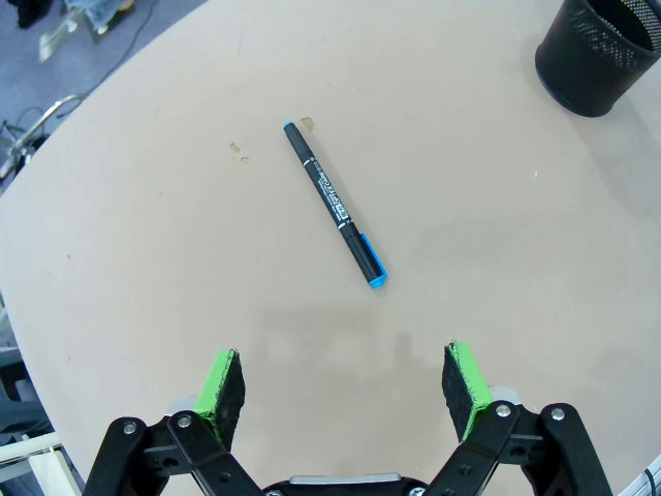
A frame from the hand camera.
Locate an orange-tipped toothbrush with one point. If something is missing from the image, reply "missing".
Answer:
missing
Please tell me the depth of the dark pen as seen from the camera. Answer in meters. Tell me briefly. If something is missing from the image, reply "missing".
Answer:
The depth is 0.24 metres.
